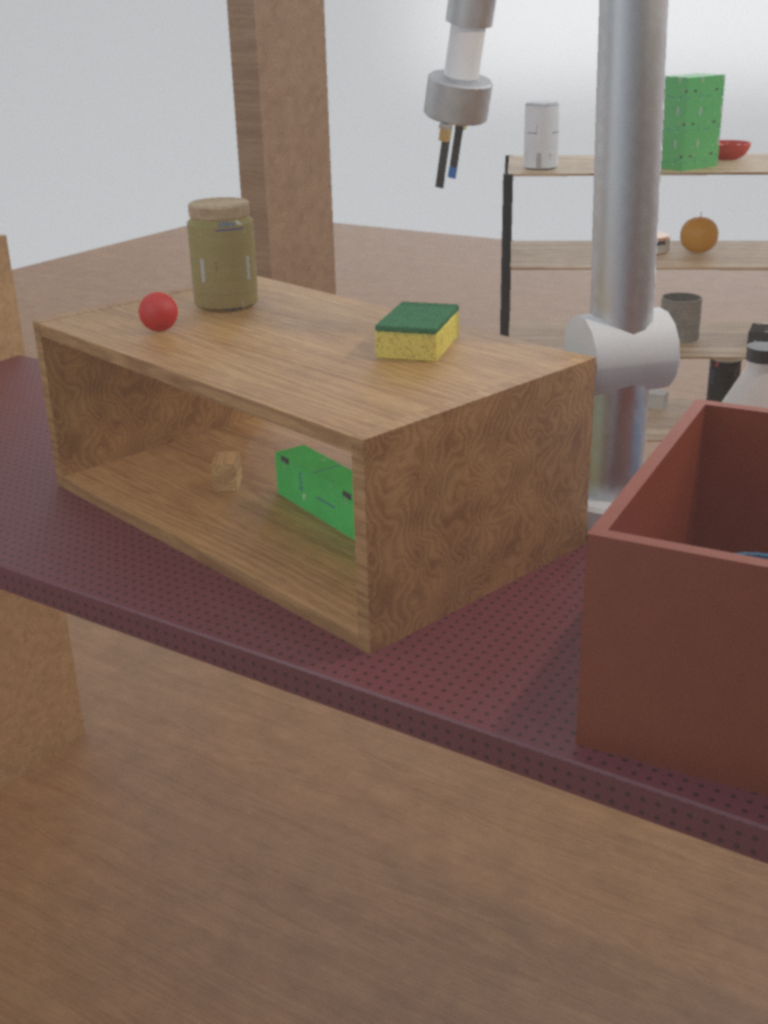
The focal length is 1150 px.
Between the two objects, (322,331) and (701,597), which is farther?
(322,331)

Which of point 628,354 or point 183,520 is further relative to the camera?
point 183,520

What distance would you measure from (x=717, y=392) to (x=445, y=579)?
1.65 m

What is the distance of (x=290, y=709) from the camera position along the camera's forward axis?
7.003ft

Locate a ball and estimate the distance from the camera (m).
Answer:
(158, 311), 1.146 m

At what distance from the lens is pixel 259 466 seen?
1301mm

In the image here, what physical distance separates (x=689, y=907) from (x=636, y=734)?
97.9 centimetres

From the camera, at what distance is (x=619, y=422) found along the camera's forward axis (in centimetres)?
110.3

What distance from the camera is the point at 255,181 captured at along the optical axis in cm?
254.7

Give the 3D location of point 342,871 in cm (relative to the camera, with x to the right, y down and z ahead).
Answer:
(-6.3, 54.5, 173.9)

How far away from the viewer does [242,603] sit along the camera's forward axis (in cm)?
103.9

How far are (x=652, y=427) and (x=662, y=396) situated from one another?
123 millimetres

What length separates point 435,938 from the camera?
63.46 inches

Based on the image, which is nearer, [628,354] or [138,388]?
[628,354]

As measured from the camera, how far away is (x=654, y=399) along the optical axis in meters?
2.52

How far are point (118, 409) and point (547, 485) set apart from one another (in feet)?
1.73

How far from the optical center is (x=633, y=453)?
3.675ft

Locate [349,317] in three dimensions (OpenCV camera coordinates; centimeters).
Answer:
(-3.6, -20.4, 120.5)
